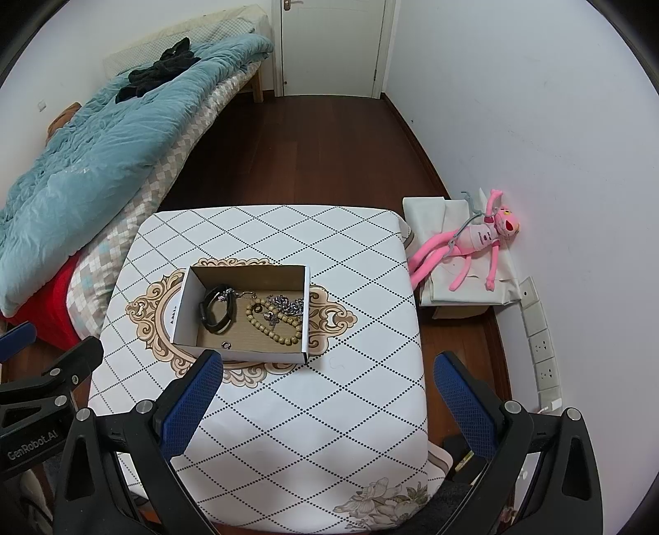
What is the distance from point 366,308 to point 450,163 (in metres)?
1.02

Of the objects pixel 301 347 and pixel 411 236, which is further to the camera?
pixel 411 236

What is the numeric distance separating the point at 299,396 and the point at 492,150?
38.44 inches

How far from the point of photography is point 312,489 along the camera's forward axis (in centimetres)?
25.5

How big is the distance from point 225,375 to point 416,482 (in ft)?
1.05

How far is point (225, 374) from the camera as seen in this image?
0.33 metres

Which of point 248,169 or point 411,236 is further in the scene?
point 248,169

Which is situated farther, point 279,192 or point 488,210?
point 279,192

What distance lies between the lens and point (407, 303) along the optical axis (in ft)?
1.31

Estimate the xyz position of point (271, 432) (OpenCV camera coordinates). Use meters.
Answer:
(-0.077, 0.207, 0.295)

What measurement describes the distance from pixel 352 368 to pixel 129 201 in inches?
25.17

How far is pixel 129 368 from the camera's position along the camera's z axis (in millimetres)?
312

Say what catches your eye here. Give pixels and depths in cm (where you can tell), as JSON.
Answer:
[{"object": "blue quilt", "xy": [82, 152]}, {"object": "small open cardboard box", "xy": [185, 298], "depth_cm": 32.0}, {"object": "black band watch", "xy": [217, 312]}, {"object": "beaded bracelet", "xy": [268, 323]}, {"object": "small ring", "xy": [225, 346]}, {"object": "pink plush toy", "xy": [474, 243], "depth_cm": 72.3}]

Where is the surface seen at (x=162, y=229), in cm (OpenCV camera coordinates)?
(-35.5, -10.9, 45.5)

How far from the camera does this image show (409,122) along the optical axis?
1424mm

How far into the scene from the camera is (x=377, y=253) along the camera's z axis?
0.44 metres

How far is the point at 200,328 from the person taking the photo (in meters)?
0.36

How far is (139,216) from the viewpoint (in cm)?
48.8
